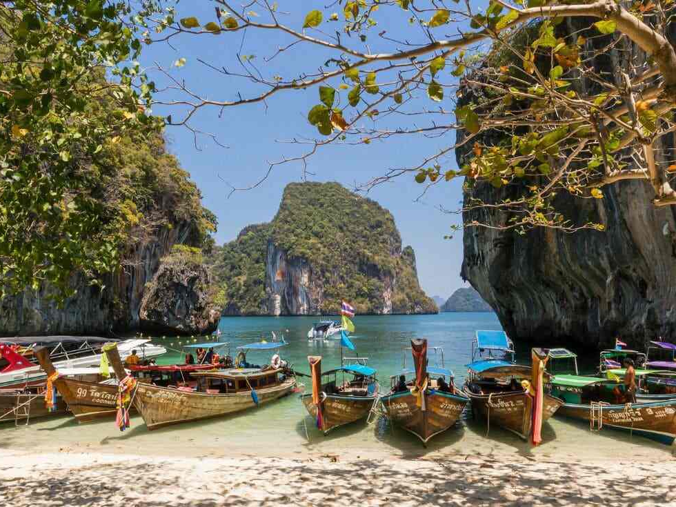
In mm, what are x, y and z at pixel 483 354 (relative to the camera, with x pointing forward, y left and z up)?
(29956, -9504, -6603)

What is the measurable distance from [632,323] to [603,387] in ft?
41.1

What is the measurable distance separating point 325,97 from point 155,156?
33035 millimetres

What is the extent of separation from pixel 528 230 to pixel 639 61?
40.0 ft

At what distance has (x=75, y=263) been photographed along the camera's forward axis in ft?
18.6

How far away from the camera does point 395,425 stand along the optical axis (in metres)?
10.0

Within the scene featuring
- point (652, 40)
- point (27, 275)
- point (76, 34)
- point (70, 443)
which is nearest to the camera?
point (652, 40)

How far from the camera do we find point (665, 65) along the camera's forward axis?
2.83m

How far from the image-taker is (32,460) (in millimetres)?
8169

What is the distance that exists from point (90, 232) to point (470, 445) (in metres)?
7.62

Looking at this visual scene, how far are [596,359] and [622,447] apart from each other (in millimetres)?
17141

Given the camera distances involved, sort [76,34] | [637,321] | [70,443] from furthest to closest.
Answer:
[637,321] > [70,443] > [76,34]

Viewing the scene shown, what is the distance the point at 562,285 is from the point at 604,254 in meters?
5.85

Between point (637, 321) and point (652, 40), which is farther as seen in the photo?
point (637, 321)

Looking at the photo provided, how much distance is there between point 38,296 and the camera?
2553 cm

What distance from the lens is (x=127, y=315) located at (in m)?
34.2

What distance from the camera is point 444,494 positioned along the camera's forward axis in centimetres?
581

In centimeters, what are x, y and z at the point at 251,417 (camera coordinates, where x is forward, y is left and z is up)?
(1202, 215, -415)

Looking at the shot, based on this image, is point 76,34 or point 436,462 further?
point 436,462

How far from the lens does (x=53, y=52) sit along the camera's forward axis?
180 inches

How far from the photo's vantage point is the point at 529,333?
32730 millimetres

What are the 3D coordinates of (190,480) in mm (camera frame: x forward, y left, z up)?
(6686, 2033, -3166)
